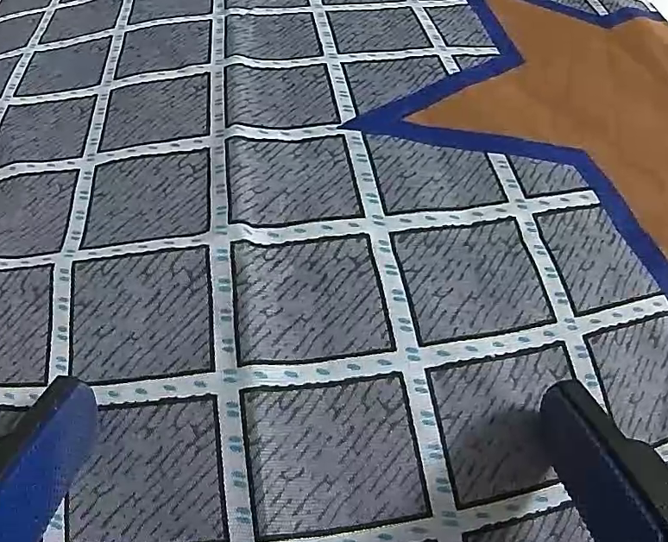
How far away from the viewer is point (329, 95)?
0.562ft

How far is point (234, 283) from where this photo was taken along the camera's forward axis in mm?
130

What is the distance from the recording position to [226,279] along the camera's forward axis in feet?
0.430

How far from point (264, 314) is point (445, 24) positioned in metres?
0.146

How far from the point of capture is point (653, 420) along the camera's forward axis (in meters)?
0.112

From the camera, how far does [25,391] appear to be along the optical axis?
11.3 cm

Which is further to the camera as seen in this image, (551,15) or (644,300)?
(551,15)

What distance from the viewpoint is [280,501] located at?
0.338 feet

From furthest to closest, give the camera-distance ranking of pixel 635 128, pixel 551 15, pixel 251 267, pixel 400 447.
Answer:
pixel 551 15, pixel 635 128, pixel 251 267, pixel 400 447

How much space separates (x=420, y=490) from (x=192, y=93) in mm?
142

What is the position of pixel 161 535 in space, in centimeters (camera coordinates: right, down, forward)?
(-3.5, 5.6, 9.8)

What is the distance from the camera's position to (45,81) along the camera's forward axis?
0.582 ft

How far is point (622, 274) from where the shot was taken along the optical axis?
13.4cm

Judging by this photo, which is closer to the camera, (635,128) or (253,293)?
(253,293)

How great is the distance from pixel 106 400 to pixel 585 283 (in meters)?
0.125

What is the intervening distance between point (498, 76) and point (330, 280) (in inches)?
4.18

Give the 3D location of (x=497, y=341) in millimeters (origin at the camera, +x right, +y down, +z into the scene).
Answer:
(40, 17, 125)

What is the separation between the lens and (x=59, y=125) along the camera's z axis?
6.46 inches

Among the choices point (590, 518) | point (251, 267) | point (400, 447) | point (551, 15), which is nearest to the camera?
point (590, 518)

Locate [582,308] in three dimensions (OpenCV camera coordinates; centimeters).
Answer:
(6.5, 1.1, 12.9)

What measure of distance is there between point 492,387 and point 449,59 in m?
0.125

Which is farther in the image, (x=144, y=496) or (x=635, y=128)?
(x=635, y=128)

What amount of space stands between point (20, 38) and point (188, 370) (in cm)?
18.6
